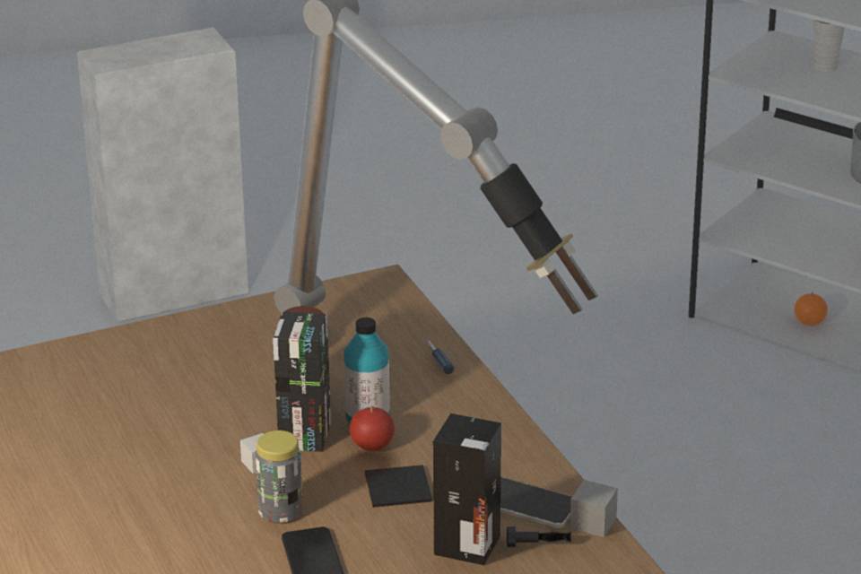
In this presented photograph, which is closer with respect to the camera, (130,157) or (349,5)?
(349,5)

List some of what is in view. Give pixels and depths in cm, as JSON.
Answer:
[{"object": "box", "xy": [302, 378], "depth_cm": 334.2}]

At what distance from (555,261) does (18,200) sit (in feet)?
4.385

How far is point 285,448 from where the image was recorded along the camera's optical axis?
3.195 meters

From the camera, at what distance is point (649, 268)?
5290 millimetres

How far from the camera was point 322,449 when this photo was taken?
3402mm

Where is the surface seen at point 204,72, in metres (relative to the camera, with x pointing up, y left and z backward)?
(0.458, 0.483, -4.893)

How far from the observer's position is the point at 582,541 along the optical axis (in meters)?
3.208

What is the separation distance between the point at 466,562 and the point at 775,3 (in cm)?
187.4

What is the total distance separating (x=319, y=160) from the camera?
3.439 m

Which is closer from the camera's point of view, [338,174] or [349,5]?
[349,5]

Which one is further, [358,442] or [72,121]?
[72,121]

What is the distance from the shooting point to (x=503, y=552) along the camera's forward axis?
3186 mm

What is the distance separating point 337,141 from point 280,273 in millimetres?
691

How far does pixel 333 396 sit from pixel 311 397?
0.587ft

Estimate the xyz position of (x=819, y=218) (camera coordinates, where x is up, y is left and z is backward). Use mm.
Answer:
(152, -860, -5070)

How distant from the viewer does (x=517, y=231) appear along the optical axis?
3224 millimetres

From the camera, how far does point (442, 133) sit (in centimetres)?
320.1
